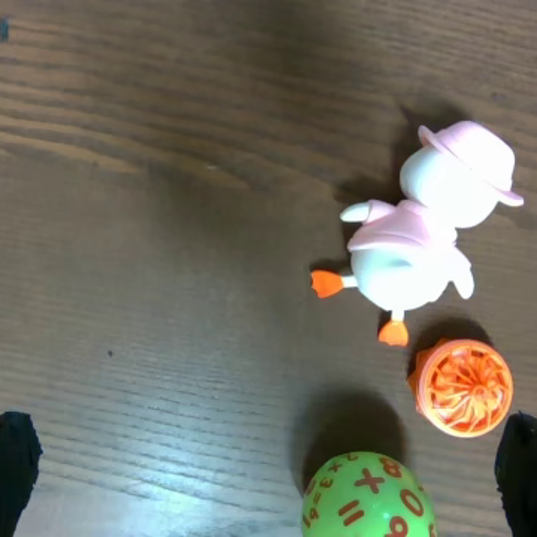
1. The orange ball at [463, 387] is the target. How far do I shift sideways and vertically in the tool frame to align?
4.3 inches right / 3.8 inches down
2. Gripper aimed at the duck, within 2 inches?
no
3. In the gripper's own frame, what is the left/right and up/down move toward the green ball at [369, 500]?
2.0 inches right / 4.6 inches down
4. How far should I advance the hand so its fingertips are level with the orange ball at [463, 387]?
roughly 5.2 inches
